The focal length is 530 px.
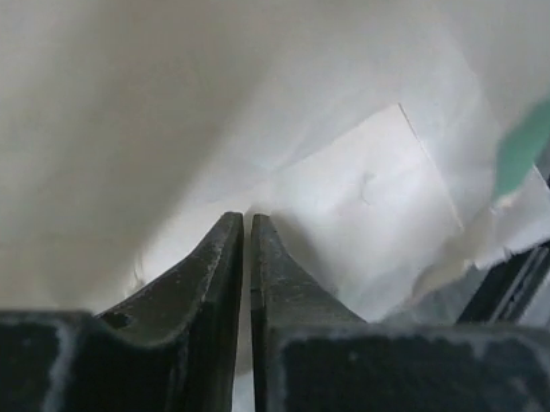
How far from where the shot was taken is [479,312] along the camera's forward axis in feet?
0.710

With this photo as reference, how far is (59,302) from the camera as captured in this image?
7.47 inches

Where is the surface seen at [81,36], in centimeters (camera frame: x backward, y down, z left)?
(-20.2, -6.7, 7.7)

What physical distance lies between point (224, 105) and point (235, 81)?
0.011 meters

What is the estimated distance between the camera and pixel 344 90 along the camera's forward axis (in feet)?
0.704

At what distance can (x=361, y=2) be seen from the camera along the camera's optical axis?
0.719 ft

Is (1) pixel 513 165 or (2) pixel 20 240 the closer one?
(2) pixel 20 240

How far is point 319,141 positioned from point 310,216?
0.031 m

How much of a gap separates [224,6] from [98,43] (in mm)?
53

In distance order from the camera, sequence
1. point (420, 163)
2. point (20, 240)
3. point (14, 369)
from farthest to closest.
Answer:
1. point (420, 163)
2. point (20, 240)
3. point (14, 369)

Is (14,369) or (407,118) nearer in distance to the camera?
(14,369)

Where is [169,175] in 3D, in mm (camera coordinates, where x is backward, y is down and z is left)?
(-203, -12, 41)

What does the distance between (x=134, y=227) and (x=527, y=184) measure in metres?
0.162

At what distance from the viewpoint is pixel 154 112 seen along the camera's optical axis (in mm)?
204

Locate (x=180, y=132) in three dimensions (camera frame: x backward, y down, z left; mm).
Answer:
(-204, -29, 37)

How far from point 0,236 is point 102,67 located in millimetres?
74

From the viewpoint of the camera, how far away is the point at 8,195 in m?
0.194

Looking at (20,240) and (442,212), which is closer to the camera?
(20,240)

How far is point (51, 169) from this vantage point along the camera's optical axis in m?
0.197

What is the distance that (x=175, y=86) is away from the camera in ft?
0.674

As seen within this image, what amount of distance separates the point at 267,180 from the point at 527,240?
0.111m

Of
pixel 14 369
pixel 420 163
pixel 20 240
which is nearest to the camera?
pixel 14 369

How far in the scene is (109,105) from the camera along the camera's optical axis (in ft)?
0.661
